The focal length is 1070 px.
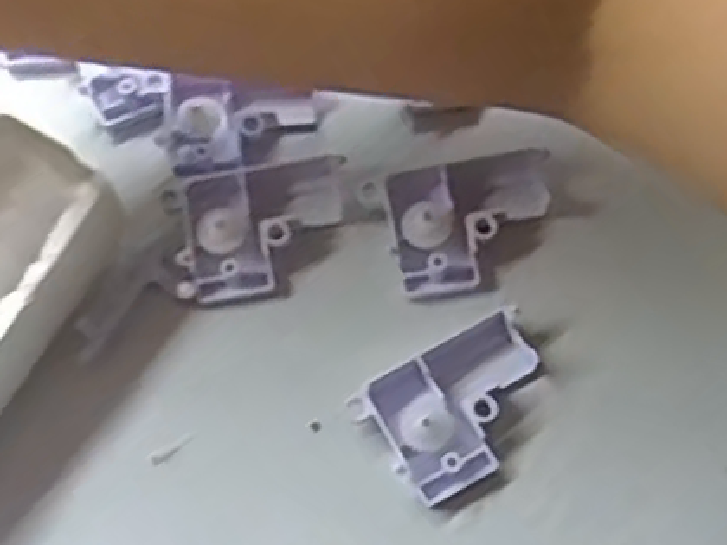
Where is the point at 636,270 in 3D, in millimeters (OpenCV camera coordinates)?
(75, 0, 302)

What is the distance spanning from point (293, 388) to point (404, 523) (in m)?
0.047

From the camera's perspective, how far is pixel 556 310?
301mm

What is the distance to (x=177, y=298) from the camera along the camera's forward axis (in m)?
0.299

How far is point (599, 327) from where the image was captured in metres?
0.298

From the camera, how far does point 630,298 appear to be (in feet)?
0.984

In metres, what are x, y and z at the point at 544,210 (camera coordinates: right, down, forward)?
(0.051, -0.018, 0.308)

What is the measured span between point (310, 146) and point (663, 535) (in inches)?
5.75

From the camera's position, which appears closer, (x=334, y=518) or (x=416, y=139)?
(x=334, y=518)

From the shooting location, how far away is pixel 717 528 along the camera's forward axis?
0.917 feet

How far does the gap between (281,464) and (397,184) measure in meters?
0.085

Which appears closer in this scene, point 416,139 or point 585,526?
point 585,526

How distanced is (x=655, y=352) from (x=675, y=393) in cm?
1.2

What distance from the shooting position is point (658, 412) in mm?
290

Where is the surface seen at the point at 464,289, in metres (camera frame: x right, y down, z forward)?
(0.028, 0.005, 0.301)

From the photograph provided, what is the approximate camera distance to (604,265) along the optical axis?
0.998 feet

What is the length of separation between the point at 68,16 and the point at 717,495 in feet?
0.658

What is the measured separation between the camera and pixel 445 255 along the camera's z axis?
0.981ft

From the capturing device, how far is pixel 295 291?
1.005 ft

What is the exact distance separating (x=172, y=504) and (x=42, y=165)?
0.329ft
